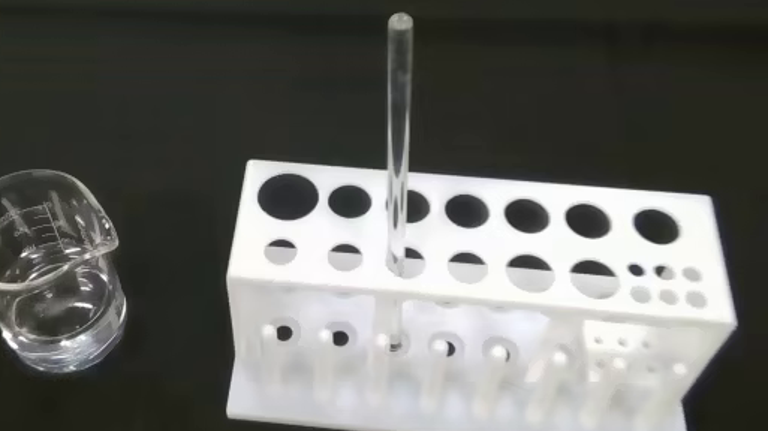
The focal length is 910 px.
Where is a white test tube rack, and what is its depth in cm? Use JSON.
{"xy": [566, 309], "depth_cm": 40.8}
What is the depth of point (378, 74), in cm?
62.0
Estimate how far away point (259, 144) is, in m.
0.58
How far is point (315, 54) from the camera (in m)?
0.63
